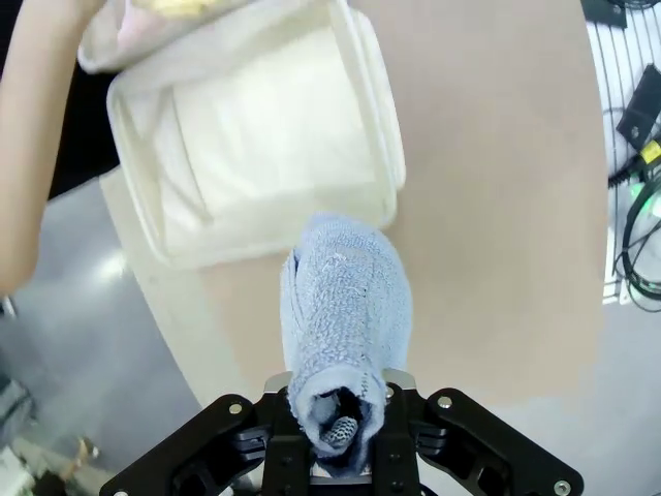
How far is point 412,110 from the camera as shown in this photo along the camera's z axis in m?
0.403

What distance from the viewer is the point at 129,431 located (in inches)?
94.27

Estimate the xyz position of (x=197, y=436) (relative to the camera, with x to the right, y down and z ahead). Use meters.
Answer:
(-0.036, 0.050, 0.089)

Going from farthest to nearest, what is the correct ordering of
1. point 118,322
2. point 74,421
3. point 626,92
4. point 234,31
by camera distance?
1. point 74,421
2. point 118,322
3. point 626,92
4. point 234,31

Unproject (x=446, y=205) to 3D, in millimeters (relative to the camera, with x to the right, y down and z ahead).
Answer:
(143, -58, 440)

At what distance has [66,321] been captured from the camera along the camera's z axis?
204.1cm

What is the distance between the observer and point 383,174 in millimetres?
315

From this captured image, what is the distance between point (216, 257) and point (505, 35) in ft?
1.346

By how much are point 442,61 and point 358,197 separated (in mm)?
187

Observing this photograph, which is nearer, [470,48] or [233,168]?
[470,48]

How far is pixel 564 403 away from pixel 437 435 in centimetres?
194.0

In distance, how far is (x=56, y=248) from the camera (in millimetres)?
1789

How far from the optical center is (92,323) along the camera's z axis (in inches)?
77.54

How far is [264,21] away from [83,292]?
7.093 ft

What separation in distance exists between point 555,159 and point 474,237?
144 millimetres

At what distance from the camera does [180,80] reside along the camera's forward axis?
35.9 cm

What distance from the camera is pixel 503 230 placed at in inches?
17.31

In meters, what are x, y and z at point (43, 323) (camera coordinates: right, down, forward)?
(-2.081, 0.519, 2.134)

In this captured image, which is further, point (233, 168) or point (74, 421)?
point (74, 421)

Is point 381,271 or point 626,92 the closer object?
point 381,271

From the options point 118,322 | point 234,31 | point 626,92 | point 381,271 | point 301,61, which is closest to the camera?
point 381,271

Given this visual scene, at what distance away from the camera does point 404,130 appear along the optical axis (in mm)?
414

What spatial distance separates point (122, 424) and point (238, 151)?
2.831 metres
